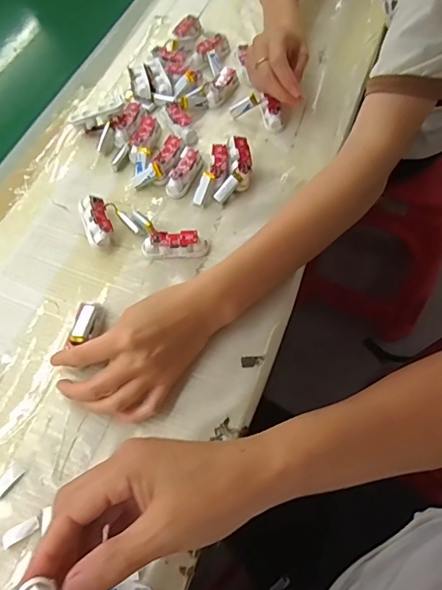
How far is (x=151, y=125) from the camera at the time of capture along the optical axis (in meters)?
0.501

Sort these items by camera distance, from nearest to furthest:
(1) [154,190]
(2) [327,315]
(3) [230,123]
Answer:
(1) [154,190] < (3) [230,123] < (2) [327,315]

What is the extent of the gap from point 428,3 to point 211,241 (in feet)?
0.969

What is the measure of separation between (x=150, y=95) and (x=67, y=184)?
0.150 meters

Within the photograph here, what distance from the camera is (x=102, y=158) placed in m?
0.502

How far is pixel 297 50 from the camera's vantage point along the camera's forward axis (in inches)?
19.69

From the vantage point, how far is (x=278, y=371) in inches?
49.33

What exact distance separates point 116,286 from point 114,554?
24.2 centimetres

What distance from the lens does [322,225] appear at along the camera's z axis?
0.412 m

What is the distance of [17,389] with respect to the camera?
0.382m

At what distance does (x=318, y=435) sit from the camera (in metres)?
0.280

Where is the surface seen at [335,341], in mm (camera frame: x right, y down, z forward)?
(303, 123, 1204)

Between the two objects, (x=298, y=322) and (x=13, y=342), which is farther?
(x=298, y=322)

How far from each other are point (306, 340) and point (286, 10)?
83.5 centimetres

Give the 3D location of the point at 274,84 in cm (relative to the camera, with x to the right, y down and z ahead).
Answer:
(5.7, -22.5, 49.0)

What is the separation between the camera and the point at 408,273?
1.101 meters

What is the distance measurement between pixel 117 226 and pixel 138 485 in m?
0.268

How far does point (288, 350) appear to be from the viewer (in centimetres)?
124.4

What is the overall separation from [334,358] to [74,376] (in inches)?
36.87

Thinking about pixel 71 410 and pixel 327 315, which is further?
pixel 327 315

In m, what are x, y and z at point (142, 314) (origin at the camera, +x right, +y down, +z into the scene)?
(-0.060, 0.015, 0.349)

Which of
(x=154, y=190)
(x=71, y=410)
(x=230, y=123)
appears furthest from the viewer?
(x=230, y=123)

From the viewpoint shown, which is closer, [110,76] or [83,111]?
[83,111]
